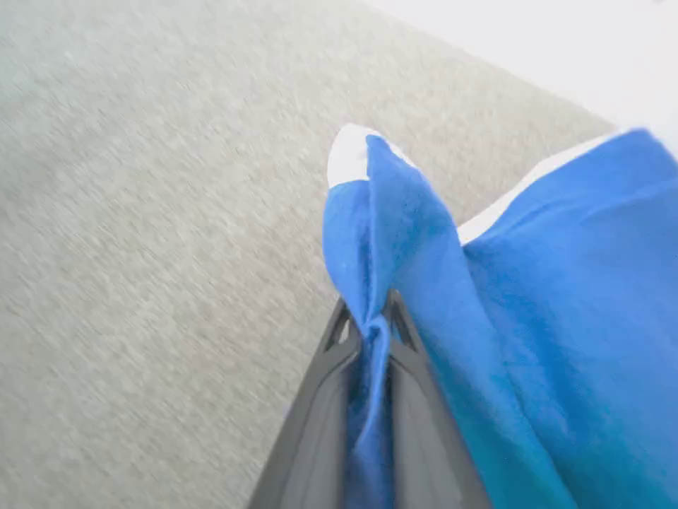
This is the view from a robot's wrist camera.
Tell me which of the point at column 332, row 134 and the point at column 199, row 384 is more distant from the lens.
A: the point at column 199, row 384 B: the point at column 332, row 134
B
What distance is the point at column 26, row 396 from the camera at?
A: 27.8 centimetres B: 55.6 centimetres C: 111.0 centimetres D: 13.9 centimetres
D
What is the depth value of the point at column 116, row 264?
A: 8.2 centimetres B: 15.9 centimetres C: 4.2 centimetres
B
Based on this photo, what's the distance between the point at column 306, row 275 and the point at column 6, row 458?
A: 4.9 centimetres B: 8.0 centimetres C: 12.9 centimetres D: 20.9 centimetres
C
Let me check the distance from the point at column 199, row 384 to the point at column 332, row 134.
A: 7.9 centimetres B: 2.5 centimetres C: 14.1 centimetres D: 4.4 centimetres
C
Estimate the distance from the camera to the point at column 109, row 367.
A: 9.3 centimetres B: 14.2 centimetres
B
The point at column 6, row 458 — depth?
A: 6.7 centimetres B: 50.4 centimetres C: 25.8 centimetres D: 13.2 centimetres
D
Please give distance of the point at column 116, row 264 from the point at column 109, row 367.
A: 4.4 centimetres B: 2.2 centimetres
A
